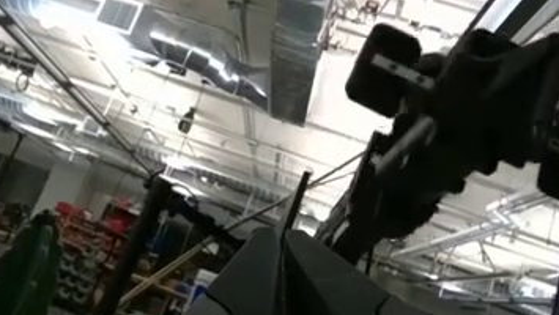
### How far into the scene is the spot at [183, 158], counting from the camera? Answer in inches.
190.0 in

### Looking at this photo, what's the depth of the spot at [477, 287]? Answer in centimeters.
455.4 cm

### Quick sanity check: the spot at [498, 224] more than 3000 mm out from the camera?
yep

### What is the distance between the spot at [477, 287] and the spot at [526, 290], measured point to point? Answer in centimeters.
38.3 cm

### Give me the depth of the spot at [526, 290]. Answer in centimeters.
448.1 cm

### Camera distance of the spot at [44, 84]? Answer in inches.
184.8 in

